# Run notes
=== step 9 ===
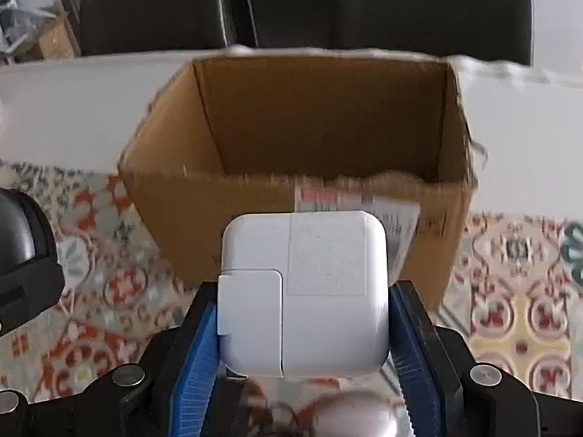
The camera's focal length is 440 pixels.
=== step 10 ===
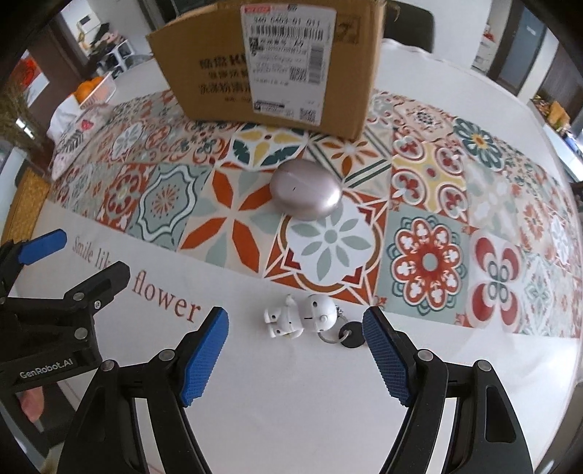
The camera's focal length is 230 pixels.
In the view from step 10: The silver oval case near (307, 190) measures 6 cm across.
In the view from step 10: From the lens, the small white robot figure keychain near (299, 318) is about 15 cm away.
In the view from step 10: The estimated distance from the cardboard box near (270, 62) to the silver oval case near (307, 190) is 12 cm.
